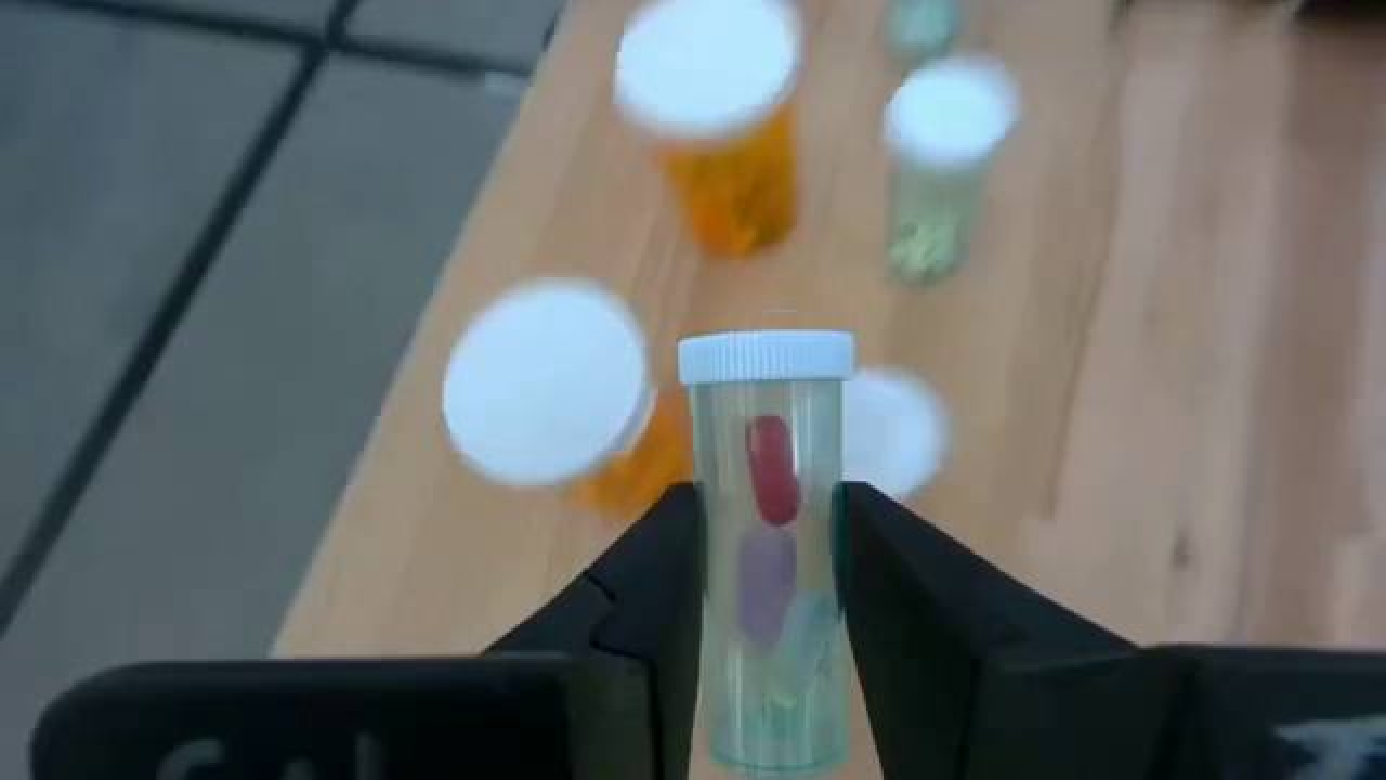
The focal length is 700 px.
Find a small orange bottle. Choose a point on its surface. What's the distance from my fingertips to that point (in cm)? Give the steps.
Where the fingertips would meet: pixel (765, 519), depth ≈ 11.0 cm
Small orange bottle: pixel (559, 419), depth ≈ 14.1 cm
Ahead = object depth − fingertip depth = 14.1 − 11.0 = 3.1 cm
Right of the fingertips ≈ -3.8 cm
Down from the fingertips ≈ -1.5 cm
Straight-line distance = √(ahead² + right² + down²) = √(3.1² + (-3.8)² + (-1.5)²) = 5.1 cm
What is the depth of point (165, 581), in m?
1.331
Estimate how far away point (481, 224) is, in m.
0.241
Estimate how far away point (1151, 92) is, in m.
0.374
